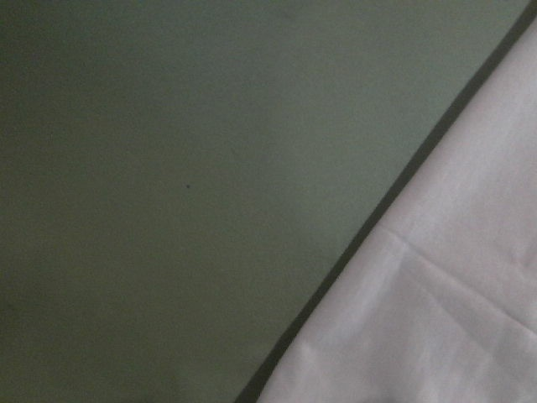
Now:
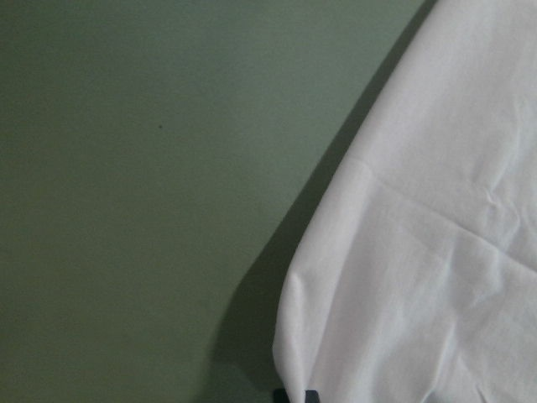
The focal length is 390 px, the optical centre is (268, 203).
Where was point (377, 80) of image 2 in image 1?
[427, 146]
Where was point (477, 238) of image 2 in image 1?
[526, 331]
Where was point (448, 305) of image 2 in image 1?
[488, 402]
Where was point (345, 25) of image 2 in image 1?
[396, 87]
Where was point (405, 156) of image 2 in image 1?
[452, 231]
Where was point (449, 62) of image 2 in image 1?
[506, 133]
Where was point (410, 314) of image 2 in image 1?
out of view
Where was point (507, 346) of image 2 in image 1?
out of view
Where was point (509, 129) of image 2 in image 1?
out of view
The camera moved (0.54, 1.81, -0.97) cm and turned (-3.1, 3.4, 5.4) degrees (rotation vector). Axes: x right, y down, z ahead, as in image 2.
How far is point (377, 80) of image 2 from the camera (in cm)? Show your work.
Same point in image 1: (427, 146)
Lens distortion: small
With the camera's turn undone = (427, 146) rotated by (3.1, -3.4, -5.4) degrees = (395, 112)
Shift in y = 112 - 80 = 32 px
Pixels from centre = 112 - 203 = -91 px
Depth = (focal length * move down - pixels from centre * move ahead) / shift = (390 * 1.81 - (-91) * (-0.97)) / 32 = (705.9 - 88.27) / 32 = 617.63 / 32 = 19.3 cm
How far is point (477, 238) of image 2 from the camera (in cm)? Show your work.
Same point in image 1: (526, 331)
Lens distortion: small
With the camera's turn undone = (526, 331) rotated by (3.1, -3.4, -5.4) degrees = (500, 281)
Shift in y = 281 - 238 = 43 px
Pixels from centre = 281 - 203 = 78 px
Depth = (focal length * move down - pixels from centre * move ahead) / shift = (390 * 1.81 - 78 * (-0.97)) / 43 = (705.9 - (-75.66)) / 43 = 781.56 / 43 = 18.2 cm
